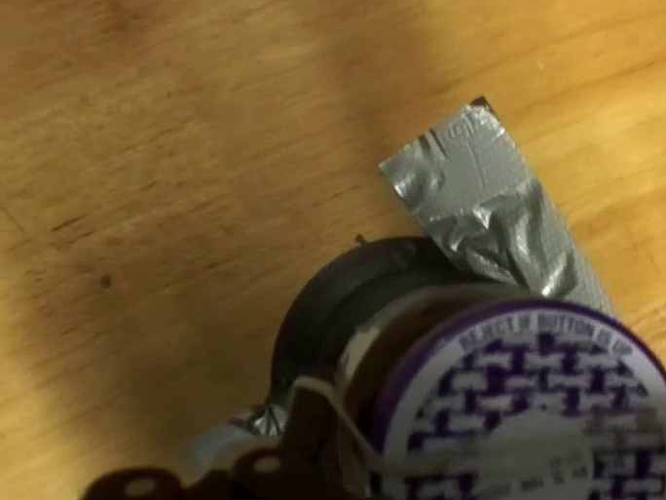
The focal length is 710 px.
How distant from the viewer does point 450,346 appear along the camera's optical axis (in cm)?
13.4

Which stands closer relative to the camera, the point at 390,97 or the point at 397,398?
the point at 397,398

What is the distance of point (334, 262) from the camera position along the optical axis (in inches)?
10.59

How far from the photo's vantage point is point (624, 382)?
0.135 meters

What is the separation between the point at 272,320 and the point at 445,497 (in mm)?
143

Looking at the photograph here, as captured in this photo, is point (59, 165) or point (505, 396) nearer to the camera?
point (505, 396)

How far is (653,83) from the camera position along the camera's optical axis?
10.98 inches

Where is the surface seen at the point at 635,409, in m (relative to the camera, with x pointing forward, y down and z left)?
(0.135, 0.032, -0.060)

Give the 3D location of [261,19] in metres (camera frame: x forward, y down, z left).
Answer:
(0.269, -0.084, 0.025)

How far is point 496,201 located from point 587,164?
0.041 meters

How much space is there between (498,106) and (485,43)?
0.024 m

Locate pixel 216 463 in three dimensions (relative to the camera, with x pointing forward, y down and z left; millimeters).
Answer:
(265, 79, 43)

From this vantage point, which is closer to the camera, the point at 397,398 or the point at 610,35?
the point at 397,398

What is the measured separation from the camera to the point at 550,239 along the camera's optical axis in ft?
0.901

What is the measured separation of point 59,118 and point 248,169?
6.7 centimetres

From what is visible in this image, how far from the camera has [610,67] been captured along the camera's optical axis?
0.912 feet

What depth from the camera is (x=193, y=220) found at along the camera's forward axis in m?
0.267

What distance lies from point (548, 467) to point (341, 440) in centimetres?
4.2

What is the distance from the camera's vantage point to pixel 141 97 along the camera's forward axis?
0.266 m

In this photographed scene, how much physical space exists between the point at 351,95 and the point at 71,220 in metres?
0.110

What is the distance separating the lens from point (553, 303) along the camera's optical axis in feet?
0.441
